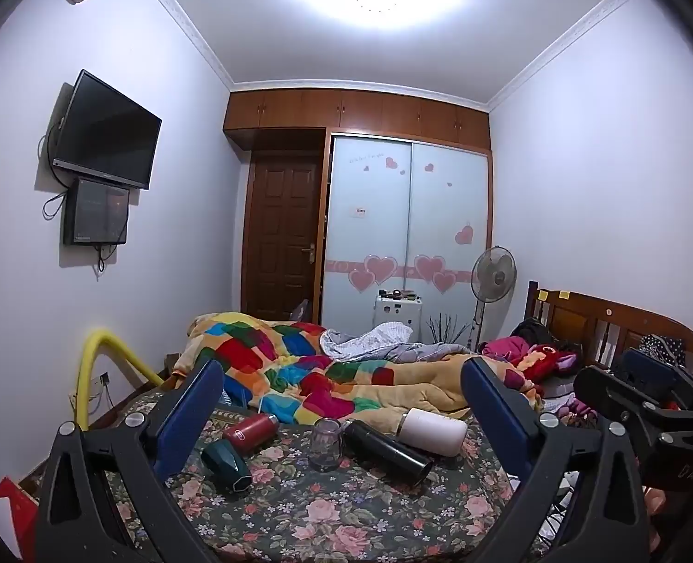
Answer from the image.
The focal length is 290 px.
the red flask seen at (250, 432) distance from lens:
49.1 centimeters.
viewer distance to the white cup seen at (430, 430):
50.1 centimeters.
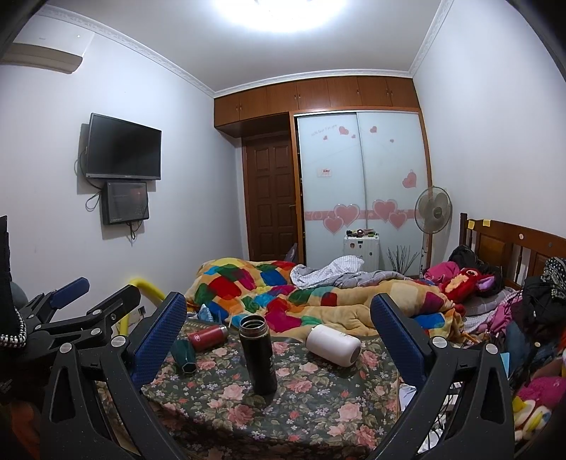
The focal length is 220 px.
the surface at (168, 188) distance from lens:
181.8 centimeters.
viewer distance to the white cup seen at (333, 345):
48.2 centimeters.
